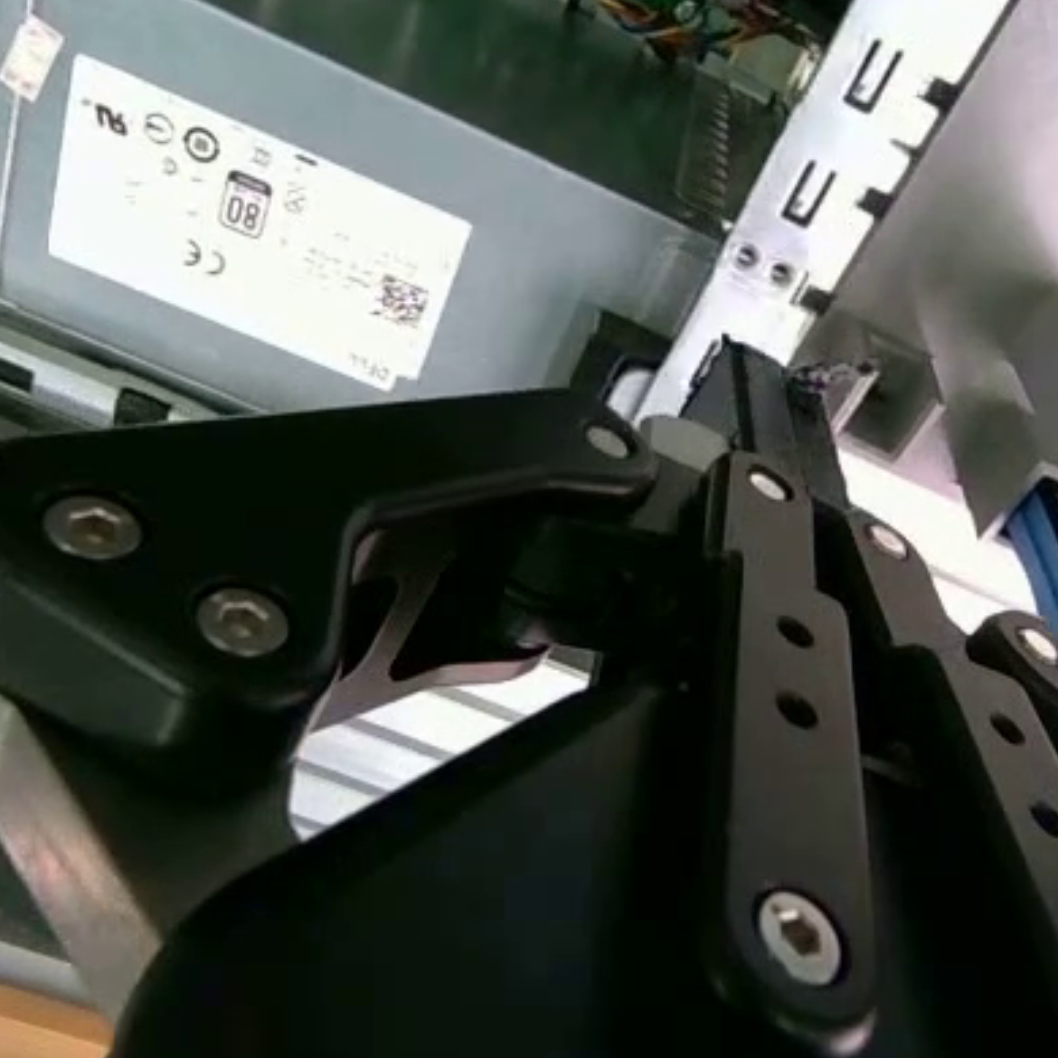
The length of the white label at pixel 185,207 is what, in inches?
Approximately 3.0 in.
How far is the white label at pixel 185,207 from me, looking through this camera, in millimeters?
Approximately 208 mm.
